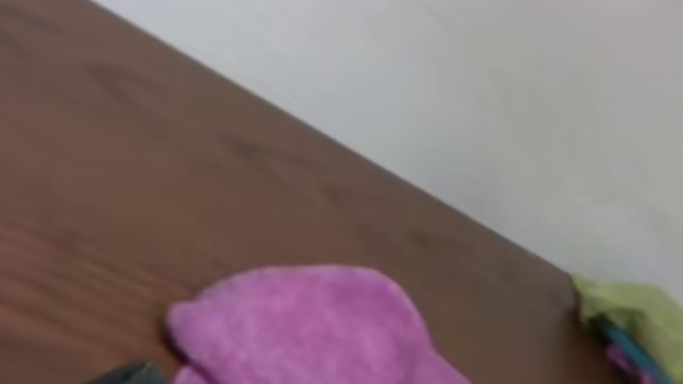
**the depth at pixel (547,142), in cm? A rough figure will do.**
77

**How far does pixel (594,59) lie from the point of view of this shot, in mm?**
718

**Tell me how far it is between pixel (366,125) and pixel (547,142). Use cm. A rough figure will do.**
22

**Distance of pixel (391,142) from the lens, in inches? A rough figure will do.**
29

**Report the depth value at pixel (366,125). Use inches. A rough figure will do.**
28

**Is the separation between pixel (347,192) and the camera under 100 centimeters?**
yes

